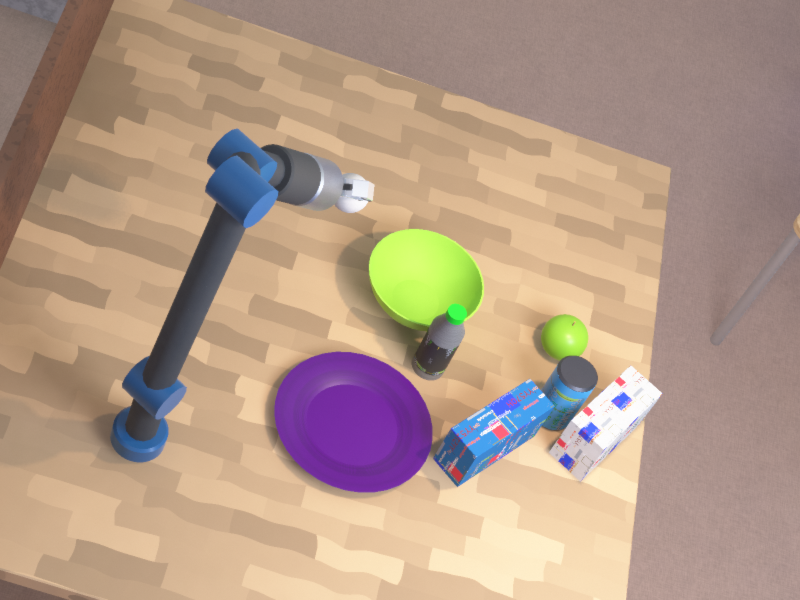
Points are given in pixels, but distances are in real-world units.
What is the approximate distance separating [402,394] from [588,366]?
0.29m

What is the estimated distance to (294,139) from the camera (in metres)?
2.89

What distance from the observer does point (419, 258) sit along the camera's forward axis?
9.133 feet

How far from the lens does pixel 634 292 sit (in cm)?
290.6

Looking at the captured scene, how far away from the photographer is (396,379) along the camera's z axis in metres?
2.64

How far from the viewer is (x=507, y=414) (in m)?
2.57

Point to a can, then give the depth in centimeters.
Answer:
(568, 390), 260.0 centimeters

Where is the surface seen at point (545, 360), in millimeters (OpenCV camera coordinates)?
(234, 97, 2766)

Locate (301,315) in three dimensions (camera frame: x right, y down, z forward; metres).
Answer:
(-0.153, 0.024, 2.679)

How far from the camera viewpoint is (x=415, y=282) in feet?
9.11

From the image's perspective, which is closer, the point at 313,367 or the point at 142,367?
the point at 142,367

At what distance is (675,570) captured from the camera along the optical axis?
3.64 metres

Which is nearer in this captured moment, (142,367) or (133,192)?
(142,367)

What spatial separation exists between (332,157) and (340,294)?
283 mm

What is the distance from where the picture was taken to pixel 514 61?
14.469 ft

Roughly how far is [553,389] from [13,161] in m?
0.88

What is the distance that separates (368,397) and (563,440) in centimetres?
30.4
